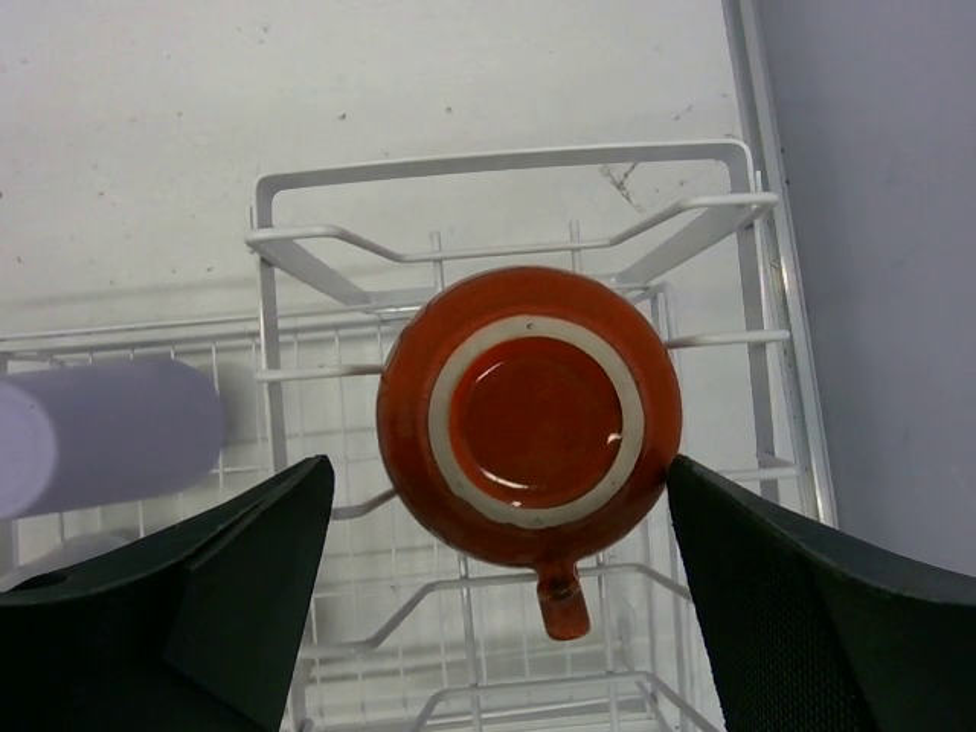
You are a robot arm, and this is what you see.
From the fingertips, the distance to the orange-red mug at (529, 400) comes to 0.6 inches.
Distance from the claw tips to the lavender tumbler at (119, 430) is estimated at 8.9 inches.
